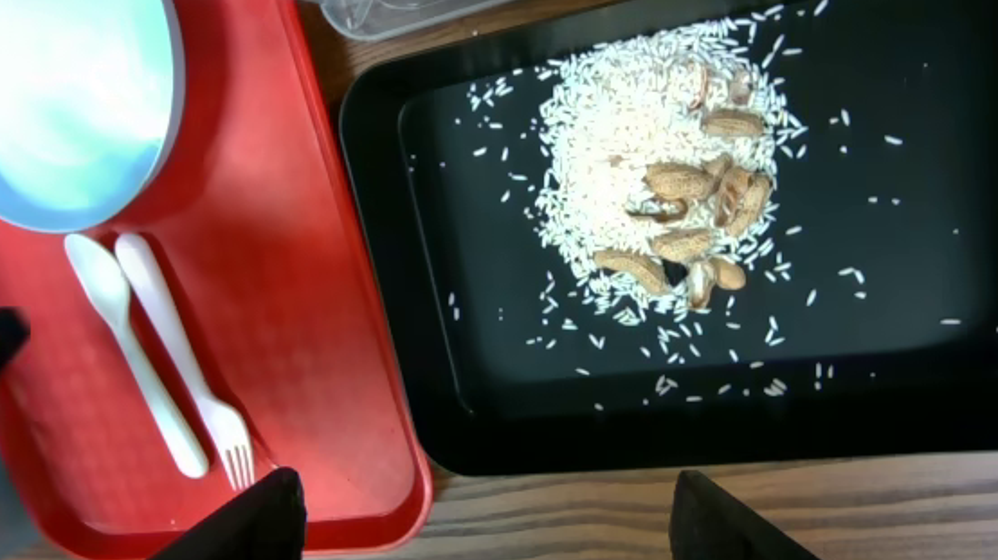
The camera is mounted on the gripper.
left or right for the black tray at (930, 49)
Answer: The answer is right.
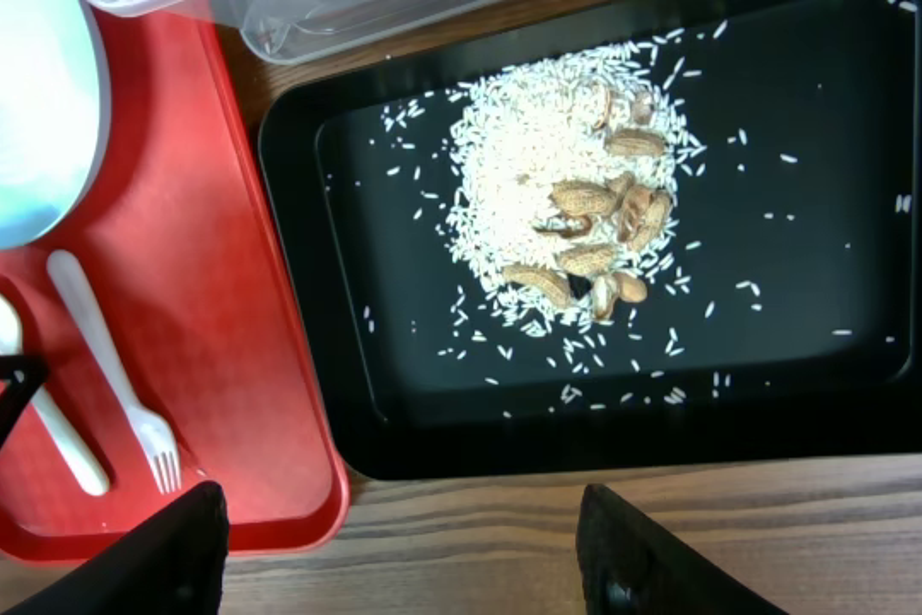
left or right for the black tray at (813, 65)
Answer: The answer is right.
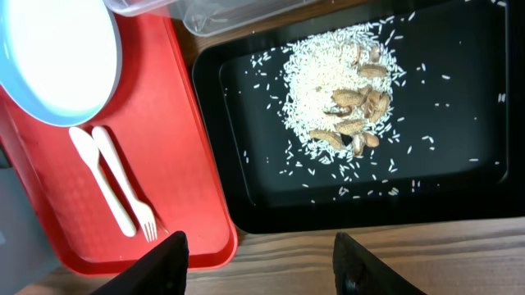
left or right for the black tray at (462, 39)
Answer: The answer is right.
